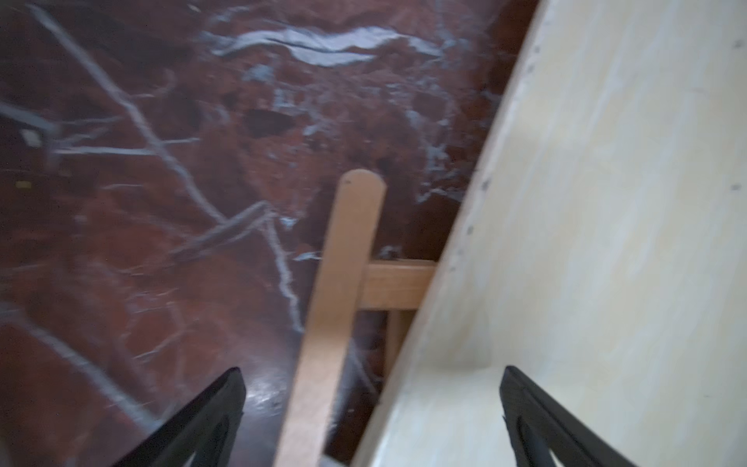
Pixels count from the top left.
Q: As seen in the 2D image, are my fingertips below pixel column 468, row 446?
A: No.
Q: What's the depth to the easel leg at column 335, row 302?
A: The depth is 10.7 cm.
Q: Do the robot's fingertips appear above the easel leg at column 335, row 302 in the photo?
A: No.
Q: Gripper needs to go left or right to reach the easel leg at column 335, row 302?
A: From what I can see, left.
